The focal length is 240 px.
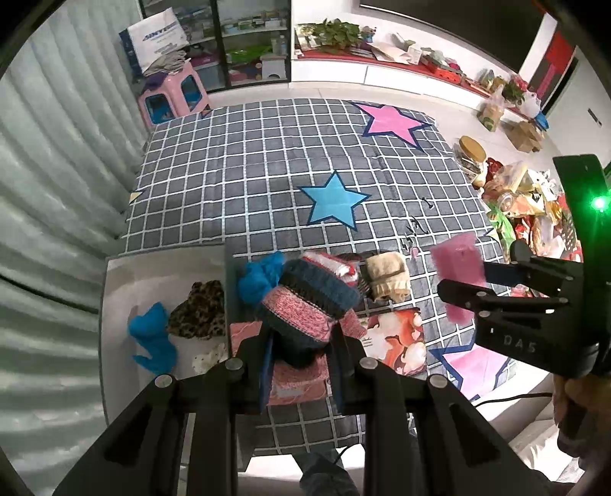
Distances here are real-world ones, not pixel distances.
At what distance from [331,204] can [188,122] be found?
0.439m

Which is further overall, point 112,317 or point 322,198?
point 322,198

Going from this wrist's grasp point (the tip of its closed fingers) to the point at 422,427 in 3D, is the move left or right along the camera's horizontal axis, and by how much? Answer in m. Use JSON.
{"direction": "right", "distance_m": 0.039}

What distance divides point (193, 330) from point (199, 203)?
0.768ft

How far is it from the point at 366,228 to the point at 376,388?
0.359 m

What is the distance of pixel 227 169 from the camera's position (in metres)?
0.432

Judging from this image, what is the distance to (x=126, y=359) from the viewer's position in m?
0.267

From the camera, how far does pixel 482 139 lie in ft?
4.491

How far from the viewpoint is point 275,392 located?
0.173m

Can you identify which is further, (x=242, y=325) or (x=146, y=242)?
(x=146, y=242)

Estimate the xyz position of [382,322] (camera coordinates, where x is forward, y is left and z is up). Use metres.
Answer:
(0.280, -0.106, -0.080)

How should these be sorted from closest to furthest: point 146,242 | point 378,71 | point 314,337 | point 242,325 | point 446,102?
point 314,337 < point 242,325 < point 146,242 < point 378,71 < point 446,102

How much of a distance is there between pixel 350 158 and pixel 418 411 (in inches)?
18.56

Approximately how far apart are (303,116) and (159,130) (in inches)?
15.29

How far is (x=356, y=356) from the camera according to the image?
0.082 meters

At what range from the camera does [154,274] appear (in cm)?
33.9

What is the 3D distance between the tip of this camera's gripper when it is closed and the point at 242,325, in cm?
8.5

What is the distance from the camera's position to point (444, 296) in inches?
6.17

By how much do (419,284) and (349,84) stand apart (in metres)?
1.730

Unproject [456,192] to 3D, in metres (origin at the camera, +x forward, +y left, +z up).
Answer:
(0.436, -0.361, 0.156)

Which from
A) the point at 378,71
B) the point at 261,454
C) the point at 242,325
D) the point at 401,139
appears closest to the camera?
the point at 242,325

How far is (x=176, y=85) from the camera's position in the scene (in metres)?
0.878

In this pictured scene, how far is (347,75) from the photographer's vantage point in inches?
51.66

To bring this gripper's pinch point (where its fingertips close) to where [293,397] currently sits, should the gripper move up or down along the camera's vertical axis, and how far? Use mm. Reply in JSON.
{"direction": "down", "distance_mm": 81}

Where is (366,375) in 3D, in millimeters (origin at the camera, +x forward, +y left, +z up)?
(71, -23, -40)

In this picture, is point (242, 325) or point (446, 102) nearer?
point (242, 325)

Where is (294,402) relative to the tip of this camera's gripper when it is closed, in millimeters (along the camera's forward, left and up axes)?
(41, 4, -85)
